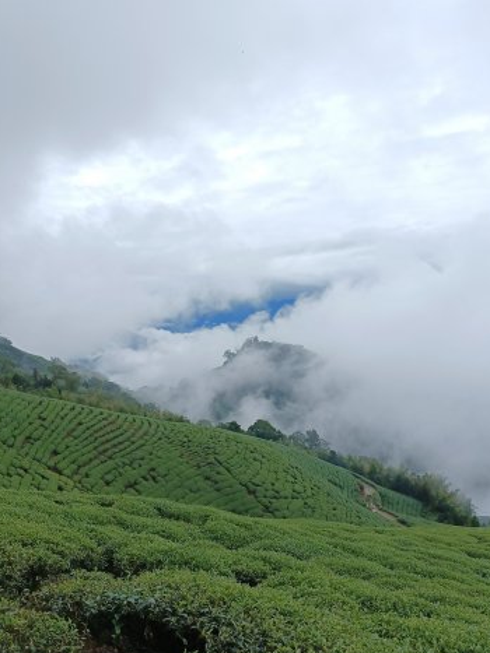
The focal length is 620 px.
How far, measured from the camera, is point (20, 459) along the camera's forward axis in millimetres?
36782

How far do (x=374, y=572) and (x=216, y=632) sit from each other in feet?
23.2

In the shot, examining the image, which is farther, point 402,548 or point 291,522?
point 291,522

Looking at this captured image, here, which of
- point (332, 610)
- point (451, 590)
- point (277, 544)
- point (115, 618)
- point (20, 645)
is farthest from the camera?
point (277, 544)

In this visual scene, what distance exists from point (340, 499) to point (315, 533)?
35889mm

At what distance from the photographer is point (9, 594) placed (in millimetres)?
7480

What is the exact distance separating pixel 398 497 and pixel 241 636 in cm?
7343

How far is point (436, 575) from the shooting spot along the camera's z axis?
13559 millimetres

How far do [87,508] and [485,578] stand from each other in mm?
9747

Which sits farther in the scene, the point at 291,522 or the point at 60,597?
the point at 291,522

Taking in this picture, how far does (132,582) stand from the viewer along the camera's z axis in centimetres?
727

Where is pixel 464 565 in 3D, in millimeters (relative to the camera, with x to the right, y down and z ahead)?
(5631, 6174, 15621)

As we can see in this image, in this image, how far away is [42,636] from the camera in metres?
5.38

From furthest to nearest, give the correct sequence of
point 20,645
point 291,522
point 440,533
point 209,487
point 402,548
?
1. point 209,487
2. point 440,533
3. point 291,522
4. point 402,548
5. point 20,645

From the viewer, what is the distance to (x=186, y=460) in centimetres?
4496

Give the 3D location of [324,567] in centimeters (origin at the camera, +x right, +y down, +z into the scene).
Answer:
(152, 465, 1177)

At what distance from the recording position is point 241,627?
19.5ft

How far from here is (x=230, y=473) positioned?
44.8 meters

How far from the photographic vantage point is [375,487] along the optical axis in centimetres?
7448

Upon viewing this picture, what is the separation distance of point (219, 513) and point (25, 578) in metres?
9.96

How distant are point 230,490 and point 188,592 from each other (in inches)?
1440

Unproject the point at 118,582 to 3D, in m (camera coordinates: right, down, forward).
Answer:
(-1.51, 3.06, 7.34)

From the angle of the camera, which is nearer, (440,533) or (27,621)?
(27,621)
